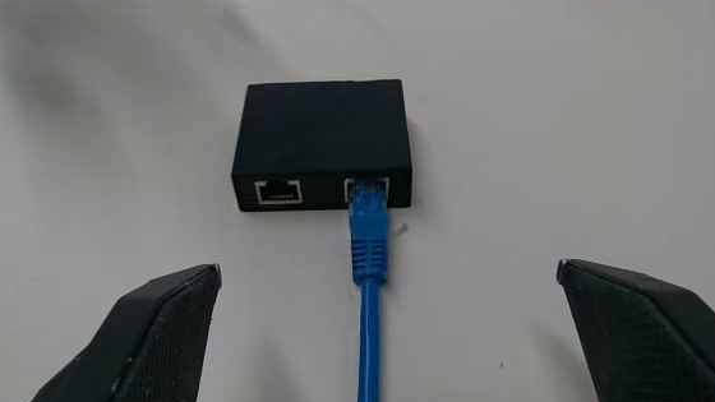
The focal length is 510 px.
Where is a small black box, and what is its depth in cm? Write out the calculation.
Position in the image: (313, 138)
Edges: (237, 148), (409, 143)
Size in pixels = sqrt((409 - 237)^2 + (148 - 143)^2) = 172 px
Actual size: about 5.7 cm
Distance = focal length * actual size / size in pixels = 510 * 5.7 / 172 = 16.9 cm
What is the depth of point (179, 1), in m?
0.26
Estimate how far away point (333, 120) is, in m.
0.17
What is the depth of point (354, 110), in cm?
17.6
